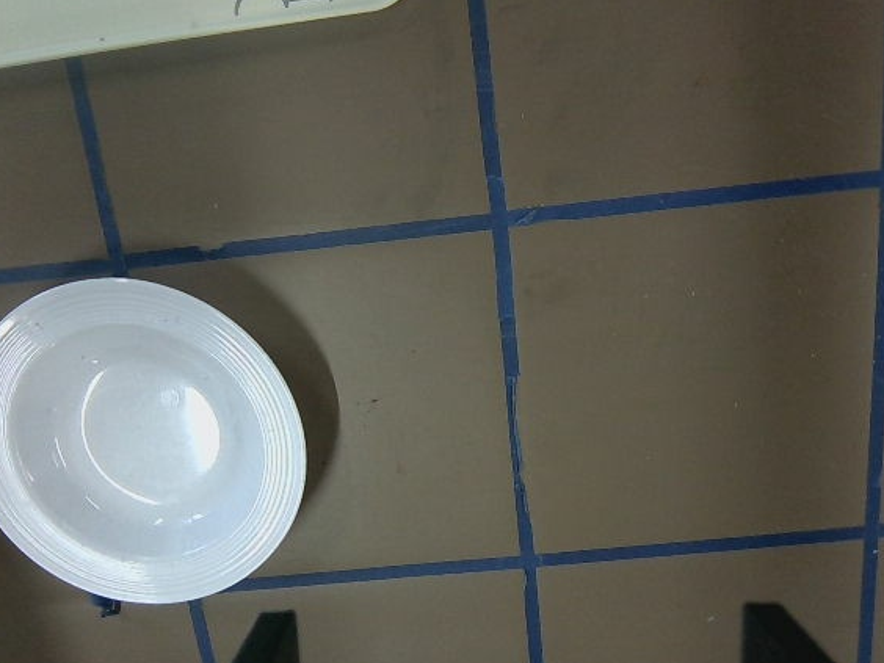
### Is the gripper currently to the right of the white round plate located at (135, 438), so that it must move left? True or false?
True

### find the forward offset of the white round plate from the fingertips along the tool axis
33.1 cm

